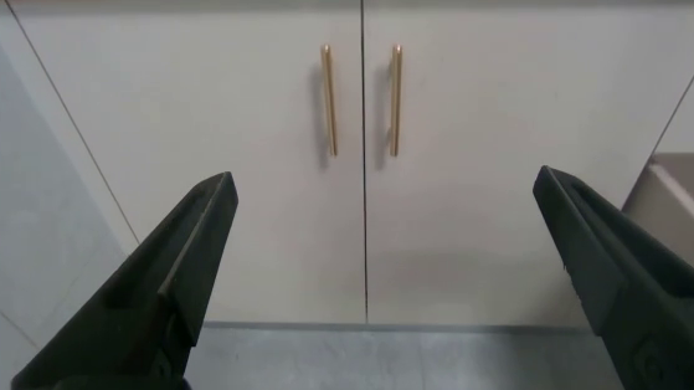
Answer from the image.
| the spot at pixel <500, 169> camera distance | 0.577 m |
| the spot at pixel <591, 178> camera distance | 0.576 m |
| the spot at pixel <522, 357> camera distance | 0.873 m |
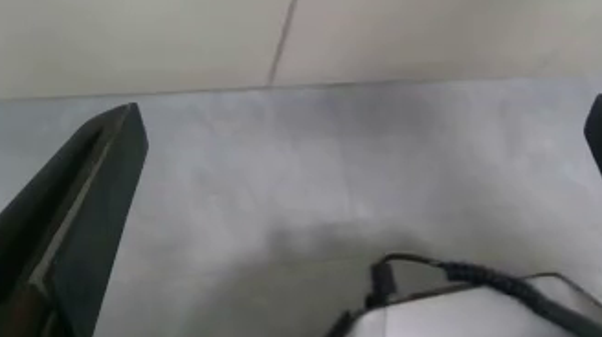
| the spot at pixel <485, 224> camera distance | 0.899 m |
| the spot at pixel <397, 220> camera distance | 0.877 m |
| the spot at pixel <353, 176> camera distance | 0.889 m |
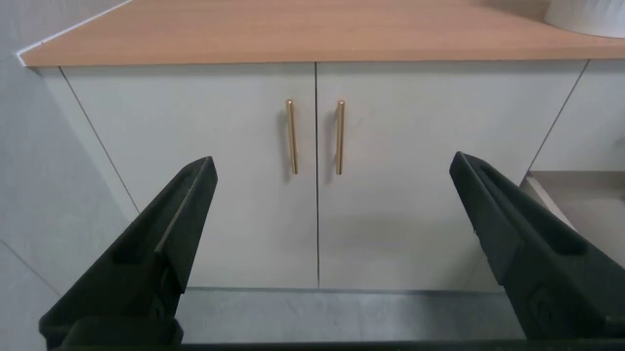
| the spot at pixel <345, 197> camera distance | 0.657 m |
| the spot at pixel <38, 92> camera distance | 0.494 m |
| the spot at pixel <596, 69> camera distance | 0.472 m |
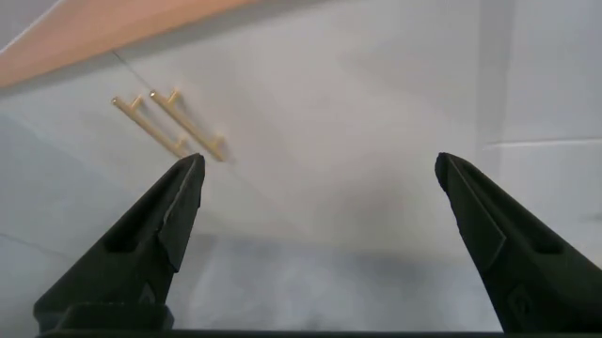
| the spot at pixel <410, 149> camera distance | 0.383 m |
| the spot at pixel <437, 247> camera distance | 0.604 m |
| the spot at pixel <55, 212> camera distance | 0.692 m |
